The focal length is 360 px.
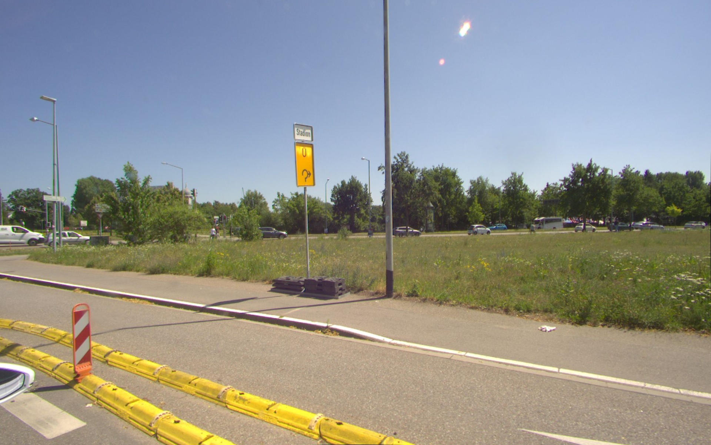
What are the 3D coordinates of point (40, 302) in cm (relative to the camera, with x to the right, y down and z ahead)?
(-692, 153, 797)

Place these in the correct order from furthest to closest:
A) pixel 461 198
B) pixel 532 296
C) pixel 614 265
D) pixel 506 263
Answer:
pixel 461 198
pixel 506 263
pixel 614 265
pixel 532 296

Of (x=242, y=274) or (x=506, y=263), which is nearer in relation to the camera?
(x=242, y=274)

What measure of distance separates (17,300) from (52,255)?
10.6 metres

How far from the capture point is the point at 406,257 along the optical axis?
54.9 ft

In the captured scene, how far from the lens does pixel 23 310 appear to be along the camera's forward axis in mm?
7035

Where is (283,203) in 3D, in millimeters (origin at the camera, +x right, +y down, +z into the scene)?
(-14147, -4851, 70872)

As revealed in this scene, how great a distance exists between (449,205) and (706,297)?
2938 inches

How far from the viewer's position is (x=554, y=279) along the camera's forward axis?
771 cm

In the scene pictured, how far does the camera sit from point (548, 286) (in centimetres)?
761

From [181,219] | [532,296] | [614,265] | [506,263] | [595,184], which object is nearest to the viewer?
[532,296]

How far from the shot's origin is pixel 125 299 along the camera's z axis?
831 centimetres

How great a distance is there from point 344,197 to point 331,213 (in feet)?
28.9

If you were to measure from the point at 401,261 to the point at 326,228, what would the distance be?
58.9 metres

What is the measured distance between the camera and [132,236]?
2484cm

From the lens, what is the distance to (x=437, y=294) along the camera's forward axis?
7.15 metres

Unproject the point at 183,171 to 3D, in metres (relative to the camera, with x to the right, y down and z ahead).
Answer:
(-24.57, -7.89, 51.75)

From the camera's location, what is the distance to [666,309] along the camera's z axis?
537cm

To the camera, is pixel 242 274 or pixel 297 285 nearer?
pixel 297 285

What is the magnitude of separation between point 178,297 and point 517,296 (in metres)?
6.95

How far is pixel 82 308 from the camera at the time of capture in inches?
285

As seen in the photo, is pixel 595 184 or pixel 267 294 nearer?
pixel 267 294

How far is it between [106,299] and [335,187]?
6416cm
